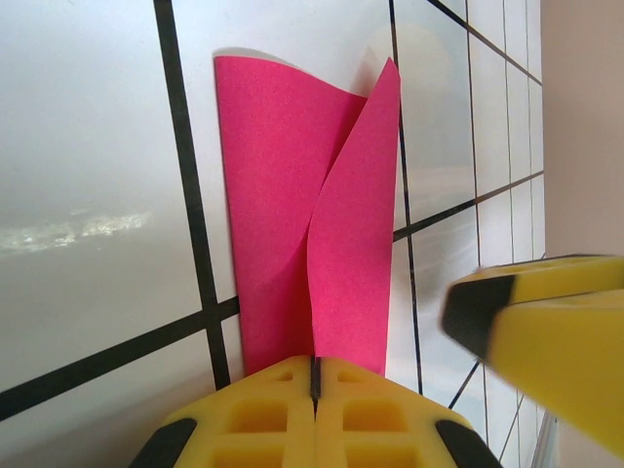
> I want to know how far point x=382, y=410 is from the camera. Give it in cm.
It's roughly 7.0 cm from the lens.
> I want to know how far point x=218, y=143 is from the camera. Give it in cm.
It's roughly 8.2 cm from the lens.
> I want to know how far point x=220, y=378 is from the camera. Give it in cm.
It's roughly 8.3 cm from the lens.
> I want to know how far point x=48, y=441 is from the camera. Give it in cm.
It's roughly 5.8 cm from the lens.
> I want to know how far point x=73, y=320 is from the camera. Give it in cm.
It's roughly 6.0 cm from the lens.
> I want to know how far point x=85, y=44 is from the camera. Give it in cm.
It's roughly 6.1 cm from the lens.
